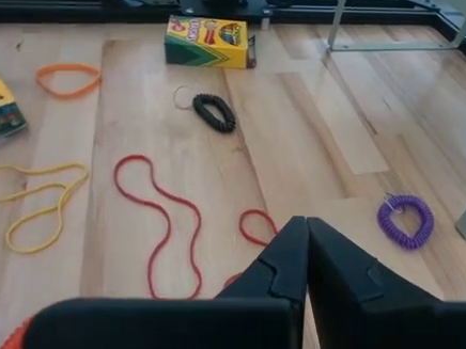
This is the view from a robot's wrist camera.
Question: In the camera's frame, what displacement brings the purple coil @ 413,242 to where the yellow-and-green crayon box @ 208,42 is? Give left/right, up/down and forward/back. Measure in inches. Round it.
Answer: left: 8, up: 8, forward: 5

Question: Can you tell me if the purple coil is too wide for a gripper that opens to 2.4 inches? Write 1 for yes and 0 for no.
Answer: 0

